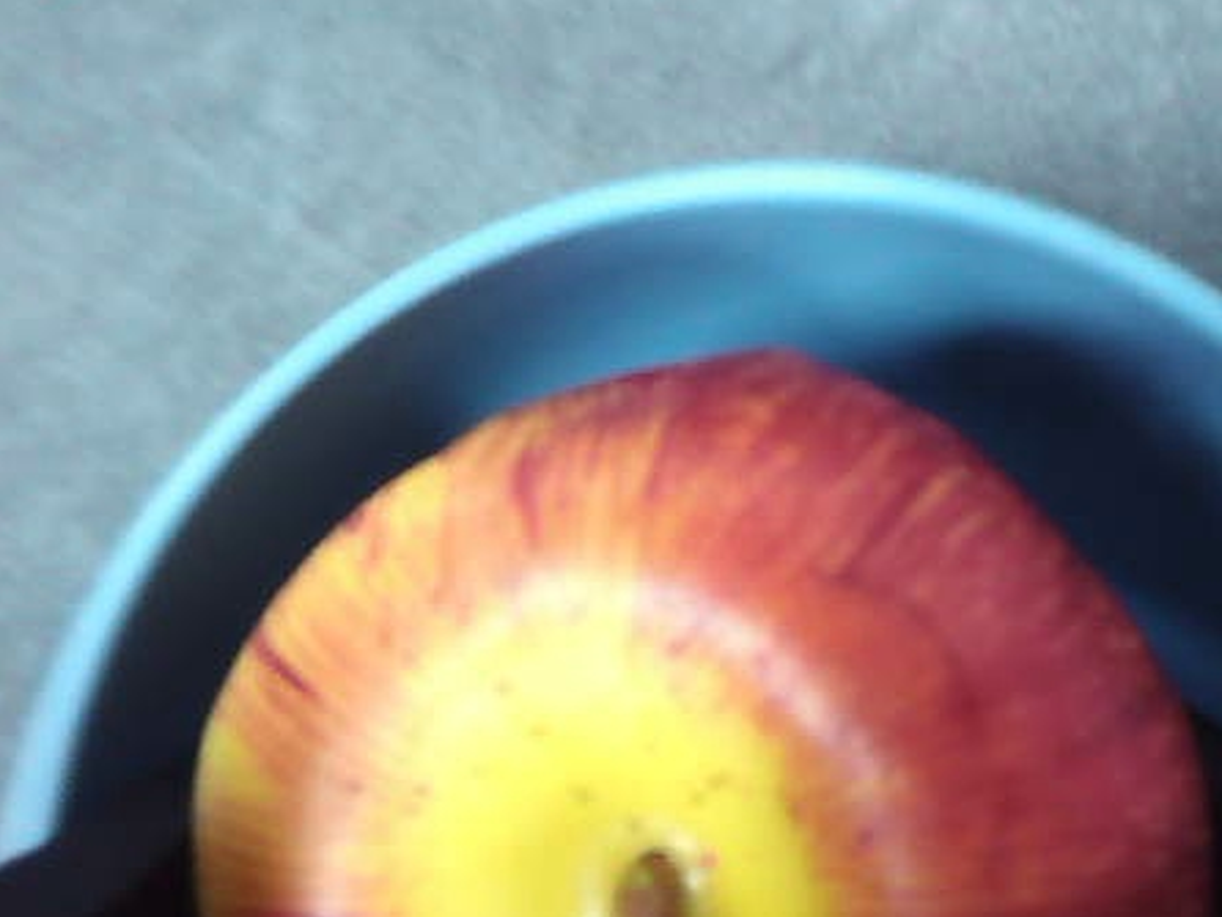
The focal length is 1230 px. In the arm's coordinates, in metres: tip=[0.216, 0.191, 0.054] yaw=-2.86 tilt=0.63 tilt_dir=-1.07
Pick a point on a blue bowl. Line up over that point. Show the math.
Blue bowl: pixel (509, 273)
Going straight down, the gripper lands at: (729, 699)
Offset right in the image ≈ -0.017 m
Offset up in the image ≈ 0.037 m
Image right, in the arm's axes = (cos(yaw), sin(yaw)) = (cos(-2.86), sin(-2.86)) = (-0.961, -0.278)
Image up, in the arm's axes = (-sin(yaw), cos(yaw)) = (0.278, -0.961)
Move = offset right · image right + offset up · image up = -0.017 · (-0.961, -0.278) + 0.037 · (0.278, -0.961) = (0.027, -0.031) m
New position = tip + move = (0.216, 0.191) + (0.027, -0.031) = (0.243, 0.160) m
Length of the move = √(0.027² + (-0.031)²) = 0.041 m
Lined up before moving (within 0.02 m)? 0.041 ≥ 0.02, so no
